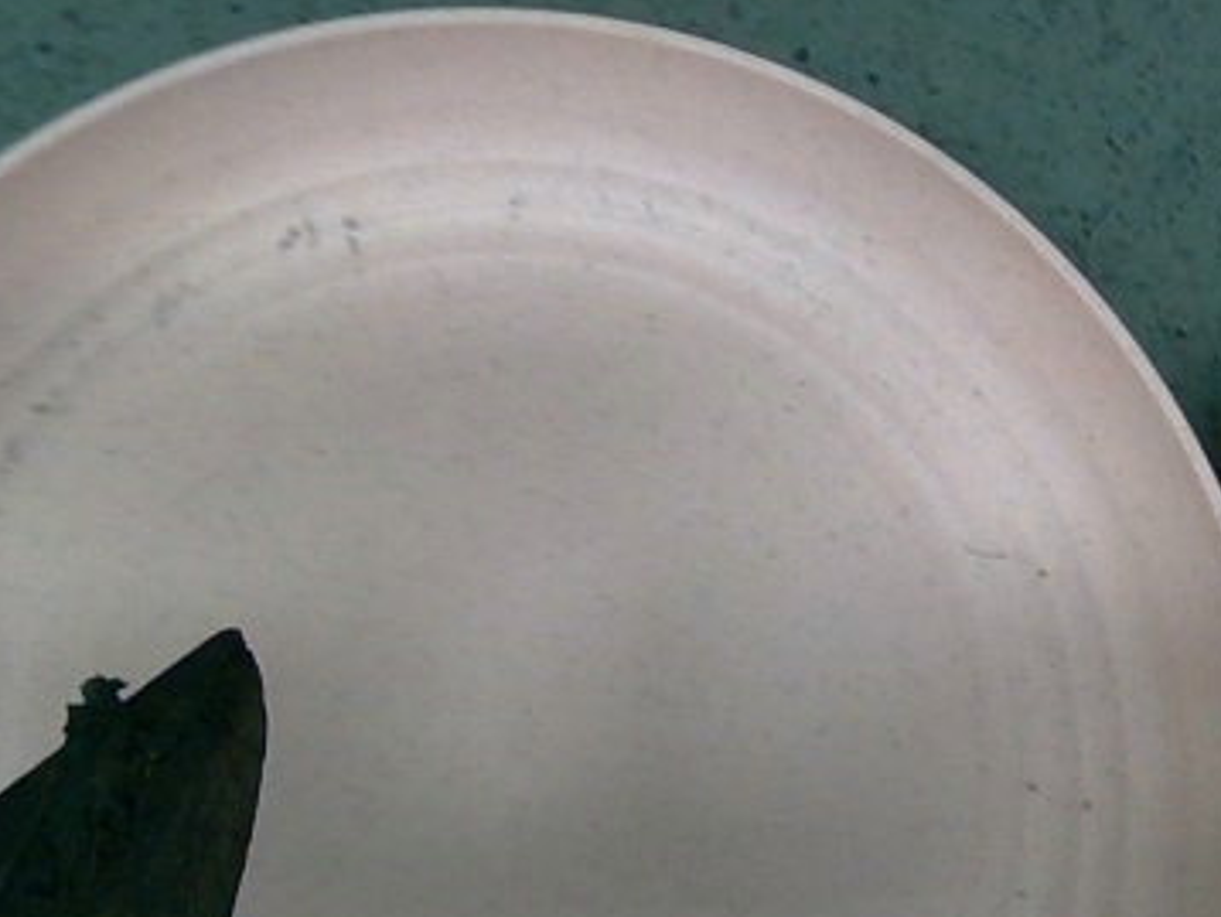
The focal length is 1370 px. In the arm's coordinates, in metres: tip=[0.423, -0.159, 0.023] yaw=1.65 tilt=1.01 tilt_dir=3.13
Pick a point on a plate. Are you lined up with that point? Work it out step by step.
Plate: pixel (775, 833)
Going straight down, the gripper lands at: (638, 915)
Gap right in the image ≈ 0.021 m
Gap up in the image ≈ 0.012 m
Image right, in the arm's axes = (cos(yaw), sin(yaw)) = (cos(1.65), sin(1.65)) = (-0.079, 0.997)
Image up, in the arm's axes = (-sin(yaw), cos(yaw)) = (-0.997, -0.079)
Move = gap right * image right + gap up * image up = 0.021 * (-0.079, 0.997) + 0.012 * (-0.997, -0.079) = (-0.014, 0.020) m
New position = tip + move = (0.423, -0.159) + (-0.014, 0.020) = (0.409, -0.139) m
Distance to move = sqrt((-0.014)^2 + 0.020^2) = 0.024 m
Lined up (within 0.02 m)? 0.024 >= 0.02, so no
